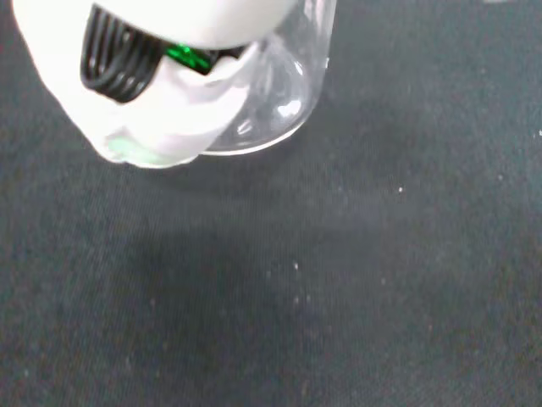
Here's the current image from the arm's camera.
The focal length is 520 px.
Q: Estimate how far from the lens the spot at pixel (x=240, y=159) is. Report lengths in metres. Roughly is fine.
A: 0.17 m
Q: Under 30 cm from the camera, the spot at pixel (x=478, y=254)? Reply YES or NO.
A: YES
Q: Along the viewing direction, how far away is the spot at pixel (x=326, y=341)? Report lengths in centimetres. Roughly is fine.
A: 14 cm
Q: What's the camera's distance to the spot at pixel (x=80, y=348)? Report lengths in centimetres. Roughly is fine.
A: 13 cm
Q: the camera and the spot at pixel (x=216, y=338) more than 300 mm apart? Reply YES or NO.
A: NO
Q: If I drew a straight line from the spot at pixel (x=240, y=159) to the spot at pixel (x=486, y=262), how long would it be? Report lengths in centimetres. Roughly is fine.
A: 8 cm
